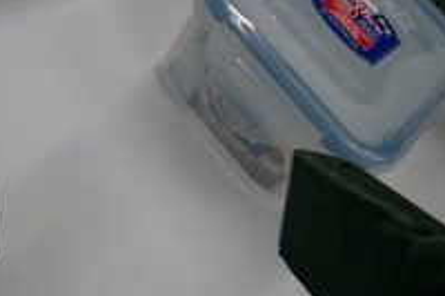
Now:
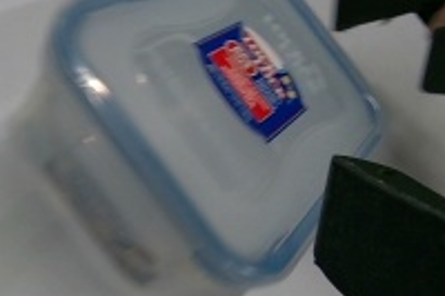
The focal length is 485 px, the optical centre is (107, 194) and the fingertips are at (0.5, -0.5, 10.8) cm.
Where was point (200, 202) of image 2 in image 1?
[327, 102]
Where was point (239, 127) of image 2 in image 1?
[349, 53]
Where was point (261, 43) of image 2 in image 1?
out of view
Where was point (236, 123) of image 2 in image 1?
[347, 50]
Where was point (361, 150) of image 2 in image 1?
out of view
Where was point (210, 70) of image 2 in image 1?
[322, 11]
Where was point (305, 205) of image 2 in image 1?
[408, 113]
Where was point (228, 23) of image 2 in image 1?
out of view
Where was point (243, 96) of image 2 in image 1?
[349, 31]
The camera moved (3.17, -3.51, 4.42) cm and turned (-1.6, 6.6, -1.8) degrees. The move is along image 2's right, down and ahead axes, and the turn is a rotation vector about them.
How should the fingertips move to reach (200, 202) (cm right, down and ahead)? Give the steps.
Same point in image 1: (327, 102)
Lens distortion: small
With the camera's turn undone = (327, 102) rotated by (1.6, -6.6, 1.8) degrees = (267, 98)
Shift in y = 98 - 202 = -104 px
Pixels from centre = 98 - 194 = -96 px
Depth = (focal length * move down - pixels from centre * move ahead) / shift = (485 * (-3.51) - (-96) * 4.42) / (-104) = (-1702.35 - (-424.32)) / (-104) = -1278.03 / (-104) = 12.3 cm
Right of the camera = (x - centre x) * depth / focal length = (200 - 107) * 12.3 / 485 = 2.4 cm
Down from the camera = (y - centre y) * depth / focal length = (202 - 194) * 12.3 / 485 = 0.2 cm
Offset = (right, down, depth) - fingertips = (2.4, 0.2, 12.3) - (0.5, -0.5, 10.8) = (1.9, 0.7, 1.5) cm
If I closed now, would that point be between the fingertips? maybe
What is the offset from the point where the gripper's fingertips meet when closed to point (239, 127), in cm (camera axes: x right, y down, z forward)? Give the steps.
Same point in image 1: (349, 53)
Lens distortion: small
With the camera's turn undone = (349, 53) rotated by (1.6, -6.6, 1.8) degrees = (289, 52)
Shift in y = 52 - 127 = -75 px
Pixels from centre = 52 - 194 = -142 px
Depth = (focal length * move down - pixels from centre * move ahead) / shift = (485 * (-3.51) - (-142) * 4.42) / (-75) = (-1702.35 - (-627.64)) / (-75) = -1074.71 / (-75) = 14.3 cm
Right of the camera = (x - centre x) * depth / focal length = (239 - 107) * 14.3 / 485 = 3.9 cm
Down from the camera = (y - centre y) * depth / focal length = (127 - 194) * 14.3 / 485 = -2.0 cm
Offset = (right, down, depth) - fingertips = (3.9, -2.0, 14.3) - (0.5, -0.5, 10.8) = (3.4, -1.5, 3.5) cm
If I closed now, would that point be between the fingertips? no
